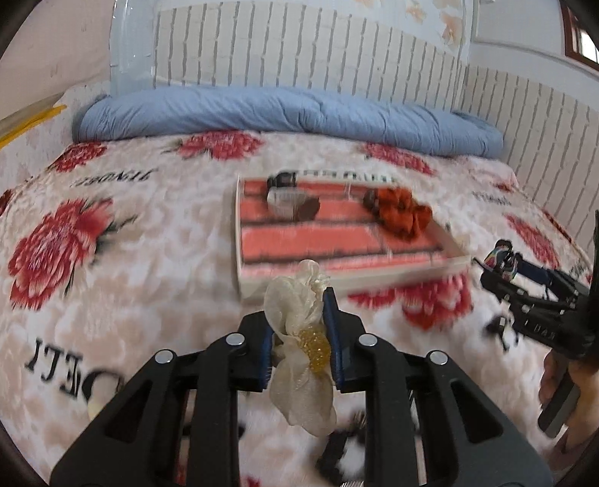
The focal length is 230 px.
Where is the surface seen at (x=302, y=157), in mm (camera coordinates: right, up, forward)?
(9, 218, 570)

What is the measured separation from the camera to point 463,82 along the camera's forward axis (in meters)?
0.987

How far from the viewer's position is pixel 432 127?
0.798 meters

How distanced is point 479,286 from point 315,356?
13.97 inches

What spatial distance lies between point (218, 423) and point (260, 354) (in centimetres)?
3.4

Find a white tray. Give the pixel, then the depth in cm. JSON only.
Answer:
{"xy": [377, 279], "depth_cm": 24.9}

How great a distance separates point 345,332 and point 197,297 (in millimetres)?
189

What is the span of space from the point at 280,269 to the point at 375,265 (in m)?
0.125

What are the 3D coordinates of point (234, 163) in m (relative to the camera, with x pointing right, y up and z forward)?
(-0.149, 0.181, 0.501)

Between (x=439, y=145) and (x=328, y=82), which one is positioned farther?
(x=328, y=82)

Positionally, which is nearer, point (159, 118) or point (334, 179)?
point (334, 179)

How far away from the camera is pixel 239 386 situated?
65 millimetres

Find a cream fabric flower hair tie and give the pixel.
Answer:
(301, 350)

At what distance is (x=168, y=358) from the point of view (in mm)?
63

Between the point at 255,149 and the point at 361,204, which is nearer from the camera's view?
the point at 361,204

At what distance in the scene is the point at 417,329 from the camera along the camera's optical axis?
0.232 metres

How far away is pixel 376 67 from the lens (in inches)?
37.59

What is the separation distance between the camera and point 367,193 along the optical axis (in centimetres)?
43.4

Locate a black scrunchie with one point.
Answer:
[335,449]

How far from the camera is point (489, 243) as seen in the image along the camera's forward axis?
1.274 ft
